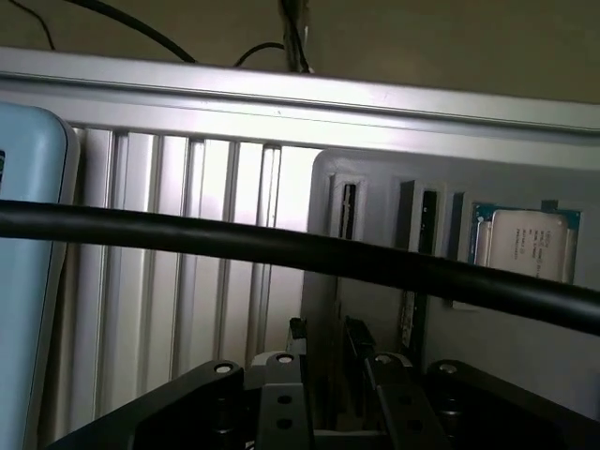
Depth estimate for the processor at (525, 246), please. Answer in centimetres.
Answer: 17.7 centimetres
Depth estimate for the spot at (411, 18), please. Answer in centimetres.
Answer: 102.7 centimetres
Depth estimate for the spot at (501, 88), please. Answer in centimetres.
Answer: 103.0 centimetres
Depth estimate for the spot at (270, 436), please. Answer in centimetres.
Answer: 7.2 centimetres
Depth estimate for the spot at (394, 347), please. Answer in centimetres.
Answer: 18.9 centimetres
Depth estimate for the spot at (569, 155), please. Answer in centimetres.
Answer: 19.6 centimetres
